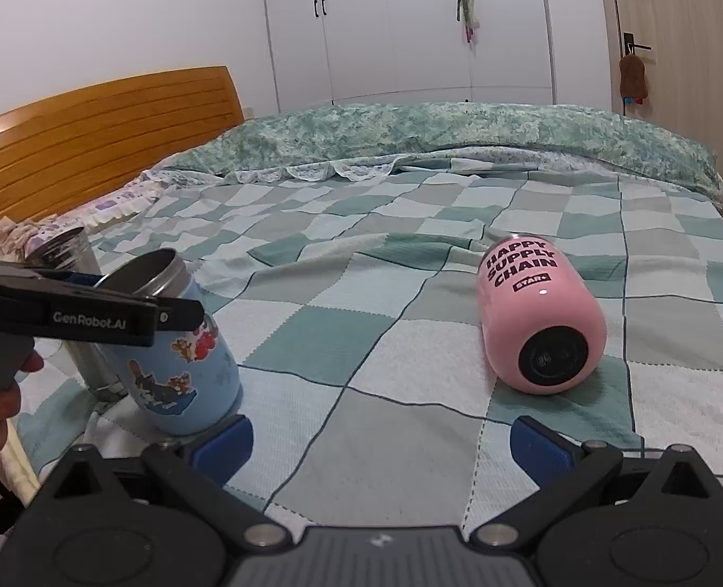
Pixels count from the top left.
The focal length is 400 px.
Can you tell if the surface at (557, 500) is more than 1 inch away from the camera? Format: JSON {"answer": true}
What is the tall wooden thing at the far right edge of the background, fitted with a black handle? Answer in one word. Door
Out of the blue cup at (174, 356) and the wooden headboard at (95, 143), which is closer in? Format: JSON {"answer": "blue cup"}
Tell me the distance from the camera to the checked blanket at (409, 281). Report lengths in inches. No need to be exact. Format: JSON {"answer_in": 16}
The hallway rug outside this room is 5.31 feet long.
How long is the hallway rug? 5.31 feet
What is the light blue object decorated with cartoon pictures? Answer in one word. Cup
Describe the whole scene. A bed covered in a patchwork of green, grey and white squares fills most of the view, with a wooden headboard on the left and white cupboards behind. A pink item with printed lettering lies on its side on the bed, while a blue one and a metallic one stand at the left. A black gripper labelled GenRobot.AI reaches in from the left, and another gripper's jaws with blue pads are at the bottom.
